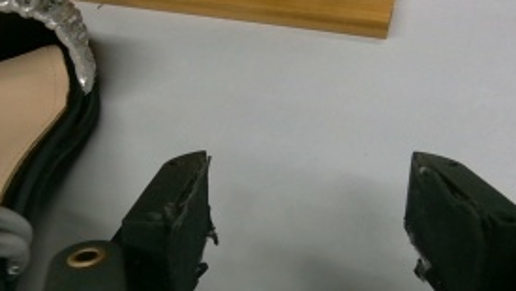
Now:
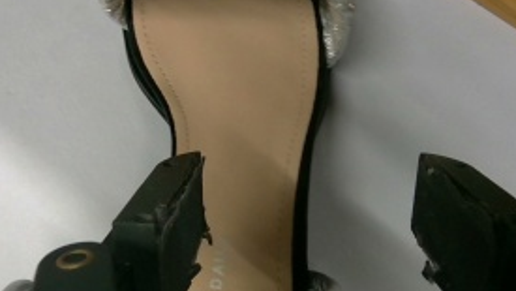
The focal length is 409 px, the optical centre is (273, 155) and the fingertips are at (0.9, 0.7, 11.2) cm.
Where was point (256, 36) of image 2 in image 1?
[10, 90]
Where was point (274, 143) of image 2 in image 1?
out of view
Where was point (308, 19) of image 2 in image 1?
[58, 62]
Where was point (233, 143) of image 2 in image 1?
out of view
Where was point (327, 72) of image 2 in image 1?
[81, 95]
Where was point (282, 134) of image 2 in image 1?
[10, 154]
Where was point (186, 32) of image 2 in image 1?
out of view
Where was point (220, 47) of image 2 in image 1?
out of view
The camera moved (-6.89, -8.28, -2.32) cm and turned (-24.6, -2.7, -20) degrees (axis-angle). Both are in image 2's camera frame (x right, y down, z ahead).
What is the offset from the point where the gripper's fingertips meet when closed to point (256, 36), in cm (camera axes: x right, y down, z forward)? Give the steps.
Same point in image 1: (10, 90)
Lens distortion: small
Corrected for the turn = (10, 90) rotated by (24.6, 2.7, 20) degrees = (57, -219)
Shift in y = -219 − 36 = -255 px
Pixels from centre = -219 − 155 = -374 px
Depth = (focal length × move down − pixels from centre × move ahead) / shift = (409 × (-8.28) − (-374) × (-2.32)) / (-255) = (-3386.52 − 867.68) / (-255) = -4254.2 / (-255) = 16.7 cm
Right of the camera = (x − centre x) × depth / focal length = (256 − 273) × 16.7 / 409 = -0.7 cm
Down from the camera = (y − centre y) × depth / focal length = (36 − 155) × 16.7 / 409 = -4.9 cm
From the fingertips = (right, down, depth) − fingertips = (-0.7, -4.9, 16.7) − (0.9, 0.7, 11.2) = (-1.6, -5.6, 5.5) cm
Is that point where the fingertips would close? no
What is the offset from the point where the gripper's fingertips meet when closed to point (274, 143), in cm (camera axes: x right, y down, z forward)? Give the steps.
Same point in image 1: out of view, so can't triangulate
Depth ≈ 14.7 cm
Right of the camera = (x − centre x) × depth / focal length = (274 − 273) × 14.7 / 409 = 0.0 cm
Down from the camera = (y − centre y) × depth / focal length = (143 − 155) × 14.7 / 409 = -0.4 cm
From the fingertips = (right, down, depth) − fingertips = (0.0, -0.4, 14.7) − (0.9, 0.7, 11.2) = (-0.9, -1.1, 3.5) cm
Is that point where the fingertips would close? no
